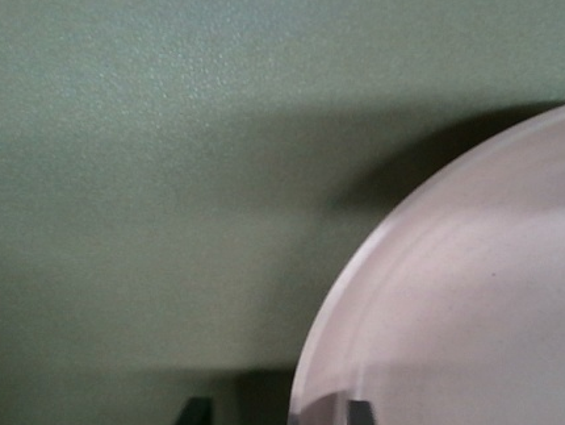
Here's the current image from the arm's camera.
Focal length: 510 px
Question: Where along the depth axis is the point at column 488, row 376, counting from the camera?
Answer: 0.156 metres.

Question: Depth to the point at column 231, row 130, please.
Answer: 0.152 metres.

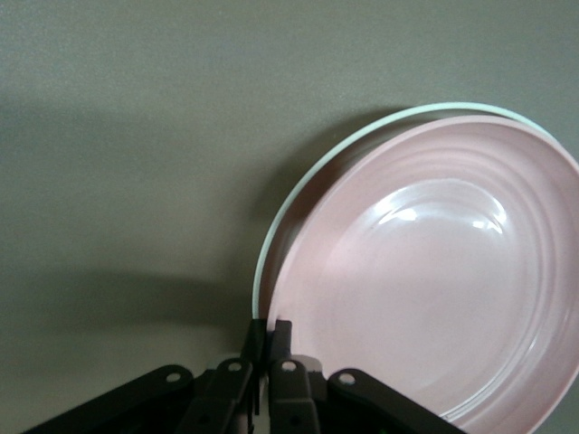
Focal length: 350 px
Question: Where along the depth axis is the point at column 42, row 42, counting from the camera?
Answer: 0.147 metres.

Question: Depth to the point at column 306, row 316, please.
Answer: 0.175 metres.

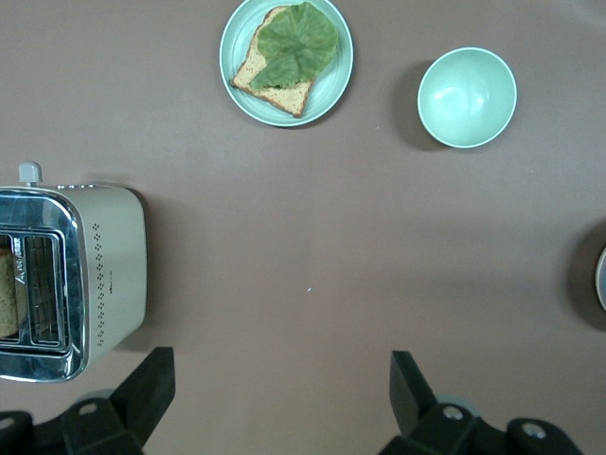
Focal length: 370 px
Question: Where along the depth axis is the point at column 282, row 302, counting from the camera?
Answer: 0.620 metres.

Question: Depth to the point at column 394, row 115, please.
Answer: 0.566 metres.

